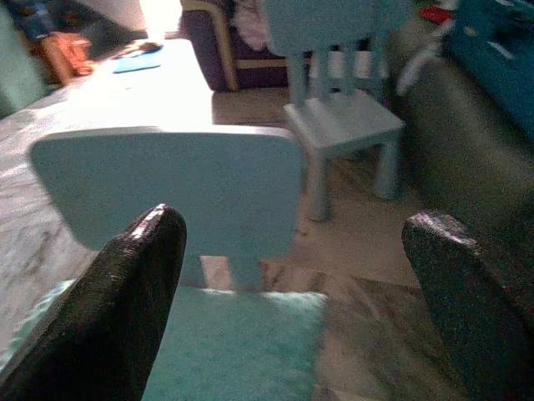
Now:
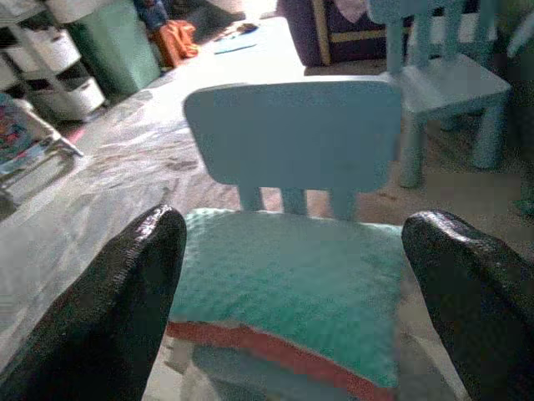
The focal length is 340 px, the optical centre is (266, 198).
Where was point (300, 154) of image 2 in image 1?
[190, 217]
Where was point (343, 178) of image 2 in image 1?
[243, 242]
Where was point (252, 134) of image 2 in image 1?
[127, 194]
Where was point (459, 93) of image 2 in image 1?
[360, 128]
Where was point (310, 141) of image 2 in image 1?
[200, 202]
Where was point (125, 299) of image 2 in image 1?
on the gripper
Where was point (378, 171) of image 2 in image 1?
[282, 235]
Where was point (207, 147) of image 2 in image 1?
[69, 208]
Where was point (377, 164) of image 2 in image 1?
[280, 227]
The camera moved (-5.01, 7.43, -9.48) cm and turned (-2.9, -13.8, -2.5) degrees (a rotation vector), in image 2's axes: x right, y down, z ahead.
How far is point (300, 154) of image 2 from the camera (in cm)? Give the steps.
Same point in image 1: (190, 217)
Lens distortion: small
With the camera's turn undone = (190, 217) rotated by (2.9, 13.8, 2.5) degrees = (273, 198)
Parallax in y = 198 - 154 = 44 px
Pixels from centre = 198 - 198 = 0 px
Depth = (focal length · move down - pixels from centre · move ahead) / parallax = (340 · 7.43 - 0 · (-9.48)) / 44 = (2526.2 - 0) / 44 = 2526.2 / 44 = 57.4 cm
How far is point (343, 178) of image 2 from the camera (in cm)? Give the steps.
Same point in image 1: (243, 242)
Lens distortion: small
With the camera's turn undone = (243, 242) rotated by (2.9, 13.8, 2.5) degrees = (324, 226)
Parallax in y = 226 - 178 = 48 px
Pixels from centre = 226 - 198 = 28 px
Depth = (focal length · move down - pixels from centre · move ahead) / parallax = (340 · 7.43 - 28 · (-9.48)) / 48 = (2526.2 - (-265.44)) / 48 = 2791.64 / 48 = 58.2 cm
